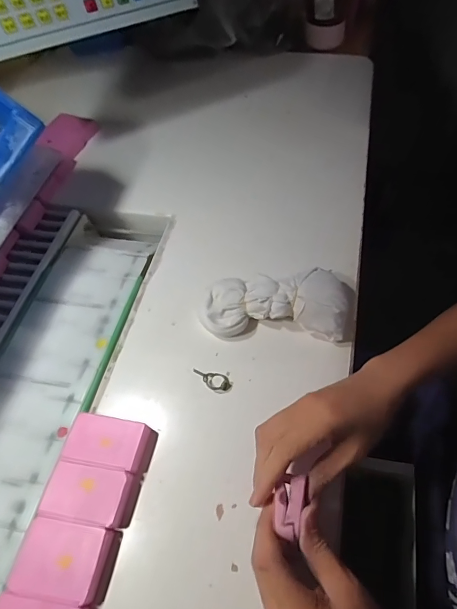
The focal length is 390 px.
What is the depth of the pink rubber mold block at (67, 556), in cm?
32.6
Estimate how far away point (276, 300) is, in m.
0.409
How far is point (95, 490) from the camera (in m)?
0.343
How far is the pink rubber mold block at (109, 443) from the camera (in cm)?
37.4
